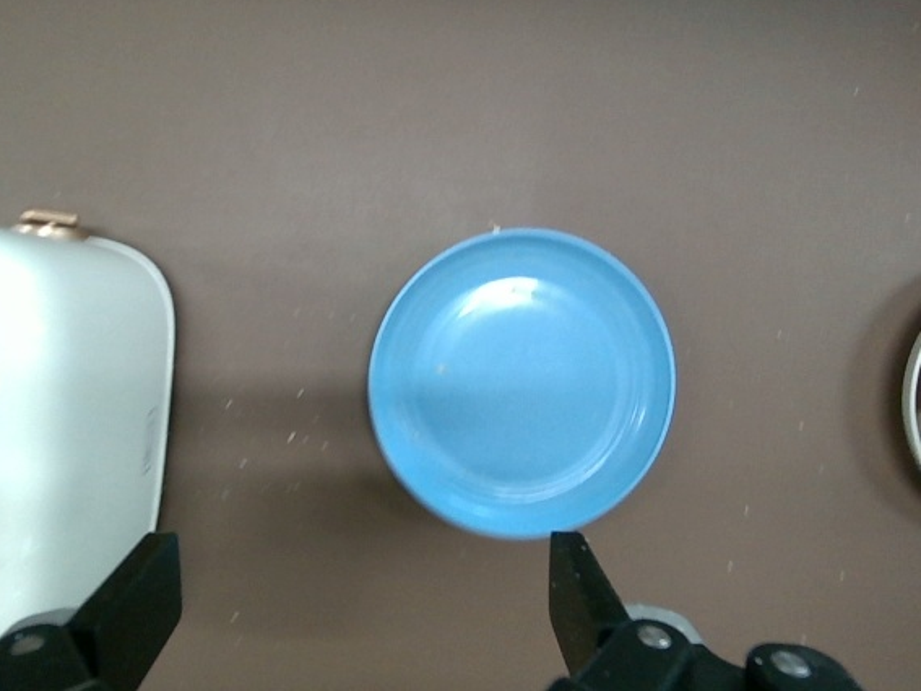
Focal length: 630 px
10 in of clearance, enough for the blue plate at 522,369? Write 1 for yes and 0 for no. 1
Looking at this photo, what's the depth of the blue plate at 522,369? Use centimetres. 42.1 cm, roughly.
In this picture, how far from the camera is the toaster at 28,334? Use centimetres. Roughly 25.6 cm.
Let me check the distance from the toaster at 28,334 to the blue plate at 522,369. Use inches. Somewhere around 11.3 in.
